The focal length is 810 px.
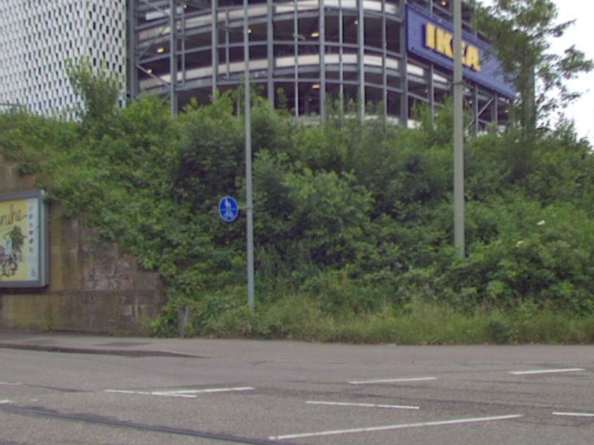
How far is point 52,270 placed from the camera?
24.1m

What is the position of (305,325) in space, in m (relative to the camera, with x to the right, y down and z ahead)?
(0.20, 2.41, 19.40)

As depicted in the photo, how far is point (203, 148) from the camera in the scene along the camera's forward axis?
2425 cm

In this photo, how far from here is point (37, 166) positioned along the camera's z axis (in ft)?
84.2

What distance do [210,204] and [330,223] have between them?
13.9 feet

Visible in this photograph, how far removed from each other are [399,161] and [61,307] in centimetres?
1071

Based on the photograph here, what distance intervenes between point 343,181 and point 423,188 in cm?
259

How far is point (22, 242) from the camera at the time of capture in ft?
80.5

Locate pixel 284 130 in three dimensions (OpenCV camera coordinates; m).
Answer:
(-0.41, -2.83, 26.09)

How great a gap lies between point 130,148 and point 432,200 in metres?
10.1

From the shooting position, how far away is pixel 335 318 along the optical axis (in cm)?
1976

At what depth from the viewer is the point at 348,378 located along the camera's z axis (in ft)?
42.8

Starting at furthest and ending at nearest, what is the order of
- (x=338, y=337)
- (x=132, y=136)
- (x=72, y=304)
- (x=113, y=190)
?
(x=132, y=136) → (x=113, y=190) → (x=72, y=304) → (x=338, y=337)

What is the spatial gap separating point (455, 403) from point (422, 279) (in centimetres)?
1093

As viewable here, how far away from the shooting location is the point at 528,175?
29288mm

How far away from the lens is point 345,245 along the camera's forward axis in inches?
865

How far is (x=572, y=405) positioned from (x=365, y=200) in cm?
1559

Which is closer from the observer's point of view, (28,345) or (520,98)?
(28,345)

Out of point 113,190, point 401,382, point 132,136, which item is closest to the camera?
point 401,382

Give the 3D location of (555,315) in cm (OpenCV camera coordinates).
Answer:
(607, 212, 1910)

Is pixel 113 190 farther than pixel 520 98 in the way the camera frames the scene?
No

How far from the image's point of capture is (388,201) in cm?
2367
